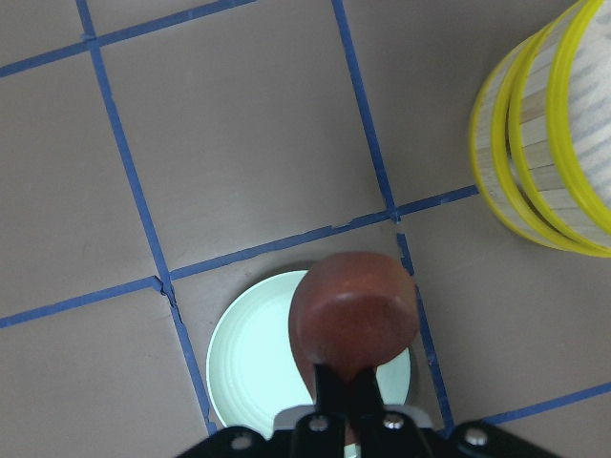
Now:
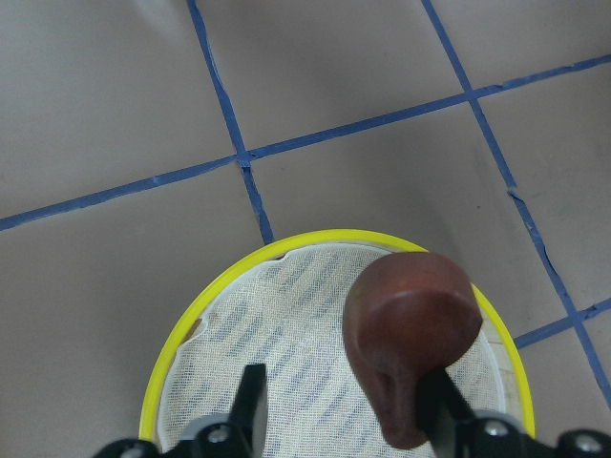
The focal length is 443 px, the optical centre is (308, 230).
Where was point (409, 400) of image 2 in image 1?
moved
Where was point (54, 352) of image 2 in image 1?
[418, 74]
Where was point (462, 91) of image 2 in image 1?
out of view
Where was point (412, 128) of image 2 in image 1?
out of view
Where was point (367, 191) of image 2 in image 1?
out of view
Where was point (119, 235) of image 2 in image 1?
out of view
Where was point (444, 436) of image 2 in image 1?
on the gripper
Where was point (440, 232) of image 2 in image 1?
out of view
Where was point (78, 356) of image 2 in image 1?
[436, 79]
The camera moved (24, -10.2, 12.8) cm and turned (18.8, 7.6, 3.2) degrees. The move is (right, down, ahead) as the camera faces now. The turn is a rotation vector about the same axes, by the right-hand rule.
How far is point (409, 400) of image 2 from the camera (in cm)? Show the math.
Same point in image 1: it moved, so can't triangulate
Estimated depth ≈ 15.5 cm
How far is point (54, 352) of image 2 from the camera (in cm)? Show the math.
Same point in image 1: (418, 74)
Lens distortion: small
Without the rotation = (418, 74) rotated by (-18.8, -7.6, -3.2) degrees = (348, 223)
Disparity in x = 348 - 54 = 294 px
Pixels from centre = 348 - 308 = 40 px
Depth = (focal length * move right - pixels from centre * move ahead) / disparity = (443 * 24 - 40 * 12.8) / 294 = (10632 - 512) / 294 = 10120 / 294 = 34.4 cm
